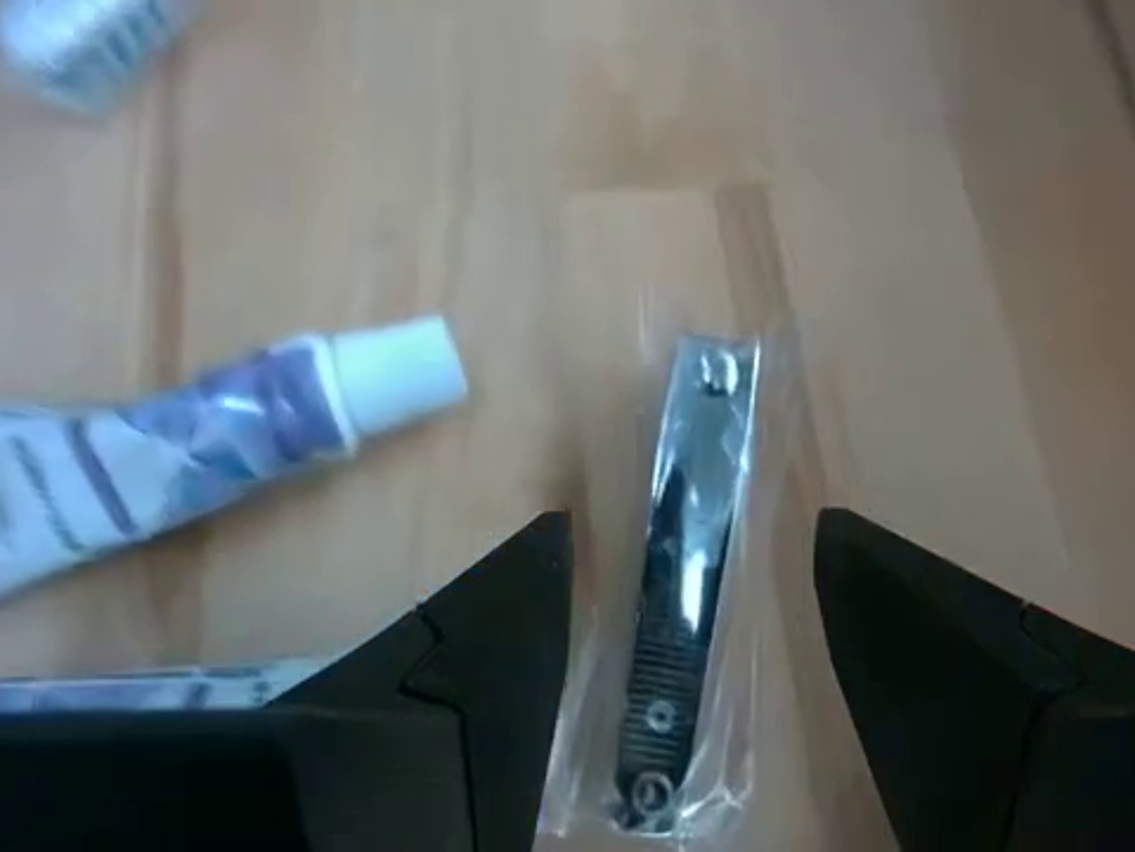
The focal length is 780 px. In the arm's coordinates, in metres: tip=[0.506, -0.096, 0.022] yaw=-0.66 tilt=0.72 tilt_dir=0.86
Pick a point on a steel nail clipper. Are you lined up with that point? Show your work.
Steel nail clipper: at (677, 581)
Spot straight below the gripper: (698, 577)
Error right in the image ≈ -0.004 m
Error up in the image ≈ 0.000 m
Image right, in the arm's axes = (cos(yaw), sin(yaw)) = (cos(-0.66), sin(-0.66)) = (0.790, -0.613)
Image up, in the arm's axes = (-sin(yaw), cos(yaw)) = (0.613, 0.790)
Move = error right × image right + error up × image up = -0.004 × (0.790, -0.613) + 0.000 × (0.613, 0.790) = (-0.003, 0.002) m
New position = tip + move = (0.506, -0.096) + (-0.003, 0.002) = (0.503, -0.094) m
Distance to move = √((-0.003)² + 0.002²) = 0.004 m
Lined up (within 0.02 m)? 0.004 < 0.02, so yes
